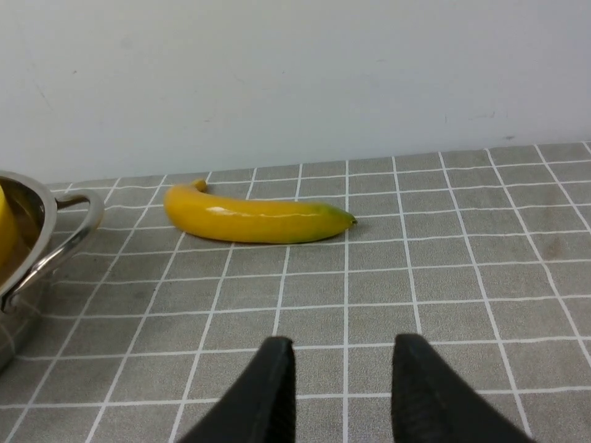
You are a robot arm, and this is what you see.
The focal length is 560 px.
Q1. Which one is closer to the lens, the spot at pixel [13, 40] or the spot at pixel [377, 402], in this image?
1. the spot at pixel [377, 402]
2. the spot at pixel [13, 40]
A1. 1. the spot at pixel [377, 402]

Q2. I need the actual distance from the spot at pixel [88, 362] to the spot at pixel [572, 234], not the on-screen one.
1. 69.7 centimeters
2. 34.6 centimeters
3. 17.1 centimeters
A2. 2. 34.6 centimeters

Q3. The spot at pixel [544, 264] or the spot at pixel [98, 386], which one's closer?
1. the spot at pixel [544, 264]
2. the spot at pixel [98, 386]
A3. 2. the spot at pixel [98, 386]

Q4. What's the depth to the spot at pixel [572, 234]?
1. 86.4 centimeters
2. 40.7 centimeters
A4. 2. 40.7 centimeters

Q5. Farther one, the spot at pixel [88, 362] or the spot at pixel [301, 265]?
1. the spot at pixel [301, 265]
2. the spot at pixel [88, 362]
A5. 1. the spot at pixel [301, 265]

